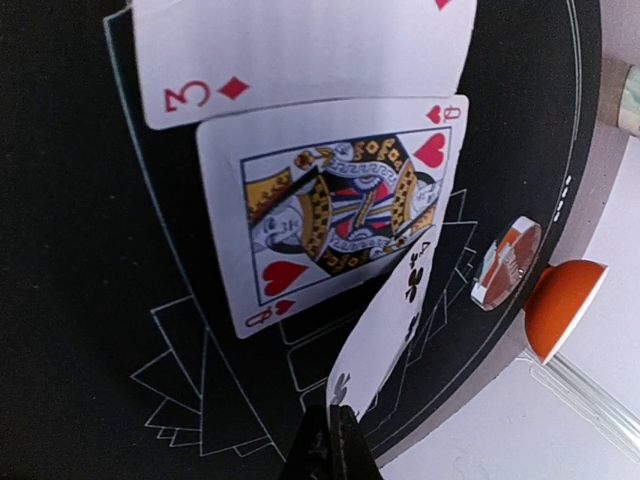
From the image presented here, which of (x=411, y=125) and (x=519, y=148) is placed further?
(x=519, y=148)

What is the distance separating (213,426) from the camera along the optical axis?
0.114m

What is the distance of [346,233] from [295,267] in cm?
1.8

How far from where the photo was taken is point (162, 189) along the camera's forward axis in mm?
63

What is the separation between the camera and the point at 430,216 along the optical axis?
11.7 cm

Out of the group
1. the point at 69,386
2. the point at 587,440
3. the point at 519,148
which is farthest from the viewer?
the point at 587,440

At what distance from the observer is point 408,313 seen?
13.4 centimetres

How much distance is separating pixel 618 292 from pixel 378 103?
1.866 ft

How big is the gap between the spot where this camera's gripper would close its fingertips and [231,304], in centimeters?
4.6

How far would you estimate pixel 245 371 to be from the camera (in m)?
0.106

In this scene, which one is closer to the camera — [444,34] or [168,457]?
[444,34]

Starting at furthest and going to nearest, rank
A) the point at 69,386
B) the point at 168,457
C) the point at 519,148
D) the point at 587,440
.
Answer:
the point at 587,440, the point at 519,148, the point at 168,457, the point at 69,386

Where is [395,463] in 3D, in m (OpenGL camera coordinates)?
(0.103, -0.329, -0.412)

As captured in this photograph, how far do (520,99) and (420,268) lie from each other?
0.274 ft

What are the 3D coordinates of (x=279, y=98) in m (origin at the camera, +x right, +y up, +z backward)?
(-0.009, 0.029, -0.066)

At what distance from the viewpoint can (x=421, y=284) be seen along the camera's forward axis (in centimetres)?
13.8

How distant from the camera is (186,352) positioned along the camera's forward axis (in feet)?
0.288

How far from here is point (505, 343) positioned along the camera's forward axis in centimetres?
34.6

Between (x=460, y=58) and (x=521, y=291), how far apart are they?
0.767 feet

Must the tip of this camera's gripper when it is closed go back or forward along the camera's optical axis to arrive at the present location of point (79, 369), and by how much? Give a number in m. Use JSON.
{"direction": "back", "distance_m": 0.022}

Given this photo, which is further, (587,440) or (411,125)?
(587,440)

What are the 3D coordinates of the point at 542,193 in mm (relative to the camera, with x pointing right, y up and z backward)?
(134, 27, -179)

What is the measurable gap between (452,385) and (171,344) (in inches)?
10.99

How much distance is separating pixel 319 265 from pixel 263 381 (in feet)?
0.169

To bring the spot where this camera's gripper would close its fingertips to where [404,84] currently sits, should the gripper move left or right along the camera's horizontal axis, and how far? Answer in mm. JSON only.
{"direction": "right", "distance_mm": 19}

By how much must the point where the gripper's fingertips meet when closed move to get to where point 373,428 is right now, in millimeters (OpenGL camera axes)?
(34, -84, -127)

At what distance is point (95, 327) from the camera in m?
0.068
